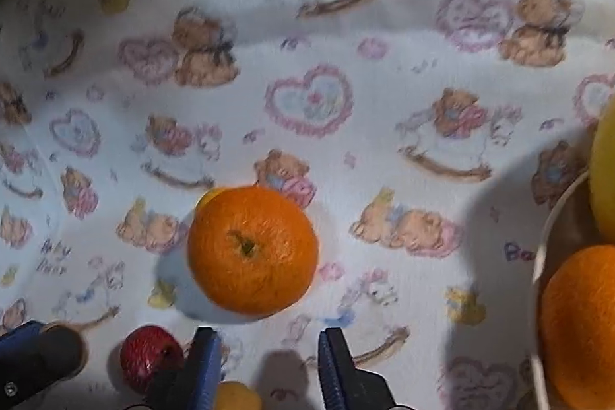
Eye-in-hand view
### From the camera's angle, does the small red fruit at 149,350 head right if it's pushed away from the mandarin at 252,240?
no

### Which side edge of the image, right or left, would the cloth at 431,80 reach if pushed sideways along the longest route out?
left

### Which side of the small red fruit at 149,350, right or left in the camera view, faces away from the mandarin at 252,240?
left

